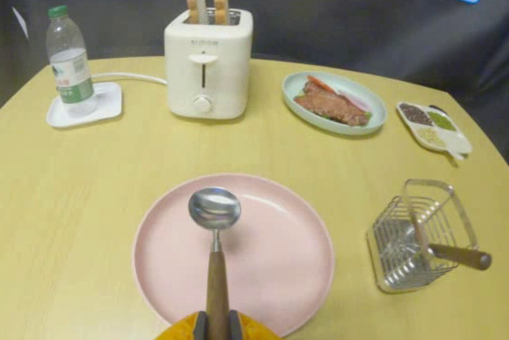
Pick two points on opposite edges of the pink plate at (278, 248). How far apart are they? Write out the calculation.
Physical span ≈ 20.5 cm
Opposite edges: (135, 240), (333, 262)
Span in pixels = √((333 - 135)² + (262 - 240)²) = 199 px
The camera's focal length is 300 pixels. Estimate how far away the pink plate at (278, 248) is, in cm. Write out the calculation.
Depth = focal length · physical span / span in pixels = 300 · 20.5 / 199 = 30.9 cm
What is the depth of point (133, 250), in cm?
28.0
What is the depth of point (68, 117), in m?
0.452
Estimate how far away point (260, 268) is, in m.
0.302
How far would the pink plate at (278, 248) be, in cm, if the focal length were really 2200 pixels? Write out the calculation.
Depth = focal length · physical span / span in pixels = 2200 · 20.5 / 199 = 226.6 cm
